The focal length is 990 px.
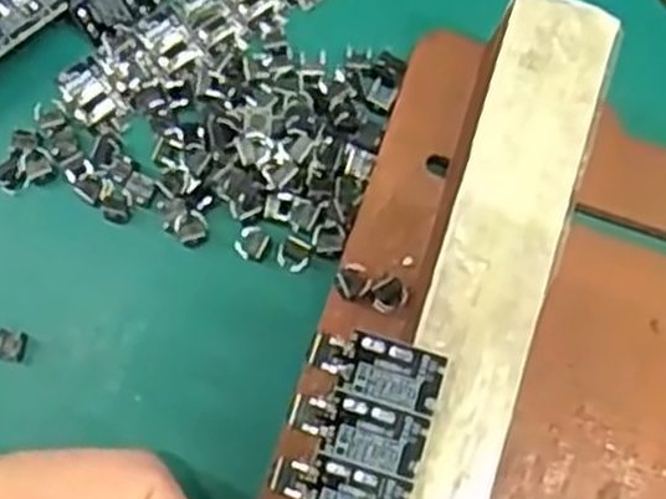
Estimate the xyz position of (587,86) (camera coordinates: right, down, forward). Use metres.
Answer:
(0.047, -0.031, 0.189)

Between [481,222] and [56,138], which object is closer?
[481,222]

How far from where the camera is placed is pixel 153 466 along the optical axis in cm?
17.8

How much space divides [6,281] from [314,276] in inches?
2.68

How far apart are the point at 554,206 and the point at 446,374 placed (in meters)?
0.04

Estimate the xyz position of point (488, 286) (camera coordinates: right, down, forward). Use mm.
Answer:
(28, 6, 180)

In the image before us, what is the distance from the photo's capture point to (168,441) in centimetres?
21.2

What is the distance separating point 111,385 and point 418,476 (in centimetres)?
7.4

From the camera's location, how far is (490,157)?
184 mm

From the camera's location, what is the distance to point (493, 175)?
0.602ft

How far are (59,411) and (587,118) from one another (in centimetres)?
12.4

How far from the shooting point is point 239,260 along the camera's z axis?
0.707 feet

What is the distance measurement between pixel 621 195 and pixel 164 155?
0.10 meters

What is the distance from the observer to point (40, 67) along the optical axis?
22.1 cm

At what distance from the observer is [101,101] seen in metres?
0.22

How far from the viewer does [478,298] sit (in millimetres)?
180

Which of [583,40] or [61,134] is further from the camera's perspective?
[61,134]

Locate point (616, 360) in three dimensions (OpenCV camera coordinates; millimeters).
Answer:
(59, 23, 212)

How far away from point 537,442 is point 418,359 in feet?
0.15

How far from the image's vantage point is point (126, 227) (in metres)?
0.21

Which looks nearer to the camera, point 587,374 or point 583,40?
point 583,40
